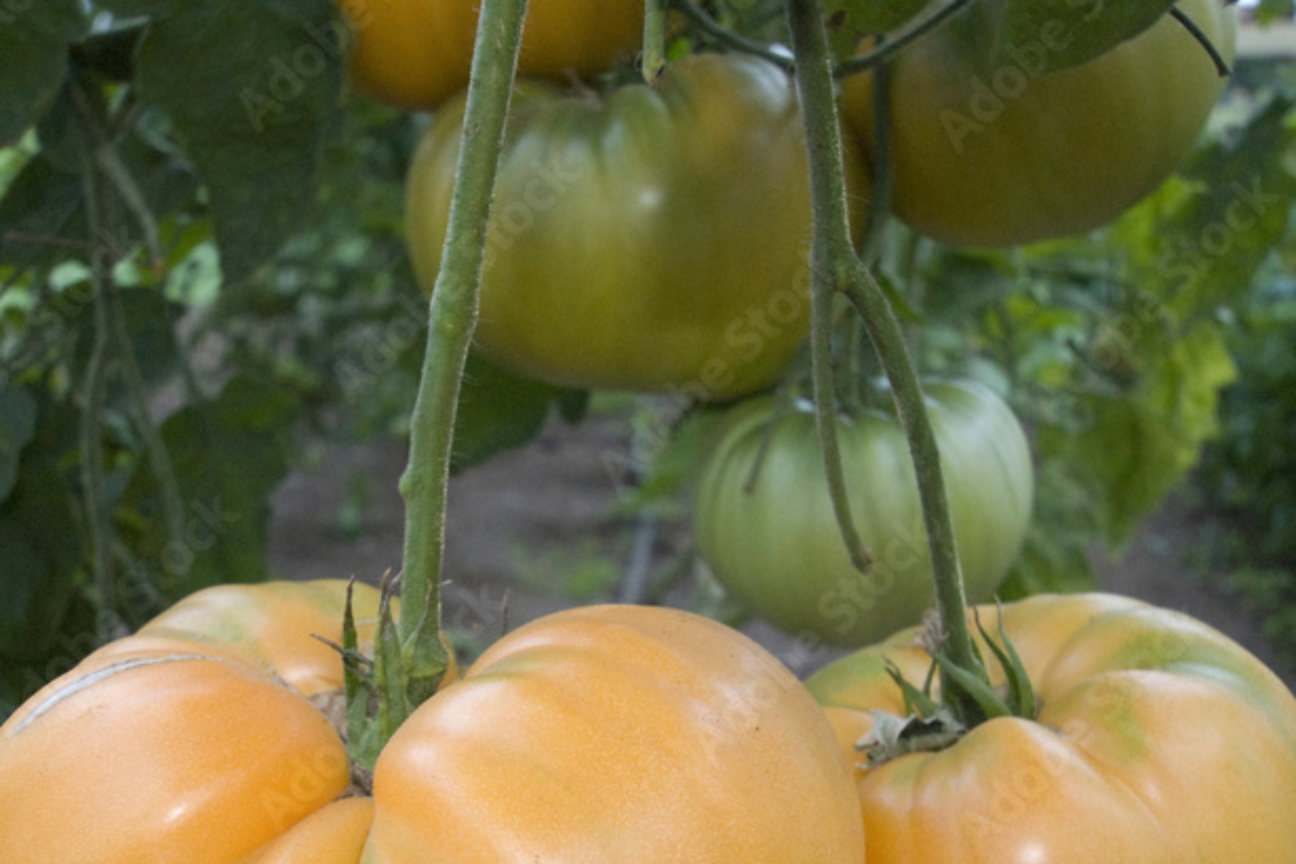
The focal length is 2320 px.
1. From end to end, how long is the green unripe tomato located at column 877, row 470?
7.2 centimeters
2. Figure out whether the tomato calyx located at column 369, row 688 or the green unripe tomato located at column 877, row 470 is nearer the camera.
the tomato calyx
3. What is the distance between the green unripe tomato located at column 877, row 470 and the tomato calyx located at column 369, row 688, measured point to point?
16.6 centimeters
